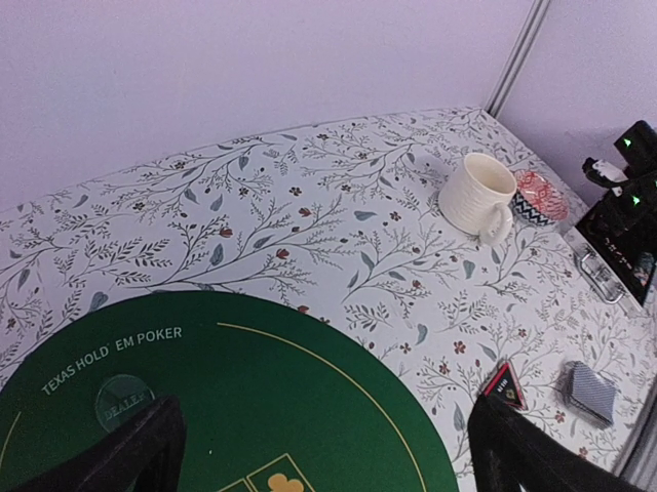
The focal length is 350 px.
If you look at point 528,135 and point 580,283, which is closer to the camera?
point 580,283

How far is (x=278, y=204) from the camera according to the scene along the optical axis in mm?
453

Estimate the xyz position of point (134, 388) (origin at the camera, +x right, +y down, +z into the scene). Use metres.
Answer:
(-0.176, 0.136, 0.271)

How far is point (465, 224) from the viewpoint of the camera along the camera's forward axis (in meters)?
0.472

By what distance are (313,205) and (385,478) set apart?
337 mm

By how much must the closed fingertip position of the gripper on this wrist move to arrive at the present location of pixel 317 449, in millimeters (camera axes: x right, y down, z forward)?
(-8, 134, 182)

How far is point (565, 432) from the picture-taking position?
312 millimetres

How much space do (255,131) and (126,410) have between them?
0.435 m

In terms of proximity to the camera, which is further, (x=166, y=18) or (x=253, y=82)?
(x=253, y=82)

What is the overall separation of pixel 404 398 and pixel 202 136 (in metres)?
0.441

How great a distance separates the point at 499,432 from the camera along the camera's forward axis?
0.073 metres

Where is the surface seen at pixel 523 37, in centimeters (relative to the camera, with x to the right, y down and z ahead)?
(47.3, -49.1, 64.9)

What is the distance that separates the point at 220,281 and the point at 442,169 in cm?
41.6

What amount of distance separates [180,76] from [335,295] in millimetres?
339

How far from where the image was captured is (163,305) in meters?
0.335

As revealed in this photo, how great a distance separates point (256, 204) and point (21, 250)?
1.070ft

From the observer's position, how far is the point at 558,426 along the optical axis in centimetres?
31.6

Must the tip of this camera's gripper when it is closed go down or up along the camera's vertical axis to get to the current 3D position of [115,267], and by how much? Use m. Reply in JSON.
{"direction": "up", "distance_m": 0.023}

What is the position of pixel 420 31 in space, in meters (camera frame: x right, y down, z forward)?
(0.167, -0.372, 0.526)

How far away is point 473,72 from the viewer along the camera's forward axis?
68.4 centimetres

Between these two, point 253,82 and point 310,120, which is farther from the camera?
point 310,120

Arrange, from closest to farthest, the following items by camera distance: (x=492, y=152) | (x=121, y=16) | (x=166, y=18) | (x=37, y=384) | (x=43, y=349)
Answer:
(x=37, y=384)
(x=43, y=349)
(x=121, y=16)
(x=166, y=18)
(x=492, y=152)

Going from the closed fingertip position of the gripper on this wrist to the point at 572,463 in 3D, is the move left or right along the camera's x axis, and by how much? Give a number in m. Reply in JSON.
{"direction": "right", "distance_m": 0.051}

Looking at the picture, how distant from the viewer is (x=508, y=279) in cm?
44.7

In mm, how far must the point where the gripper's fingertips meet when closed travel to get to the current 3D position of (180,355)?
262

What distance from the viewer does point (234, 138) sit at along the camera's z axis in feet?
1.710

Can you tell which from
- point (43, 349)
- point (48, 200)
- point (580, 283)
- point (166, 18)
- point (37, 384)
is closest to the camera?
point (37, 384)
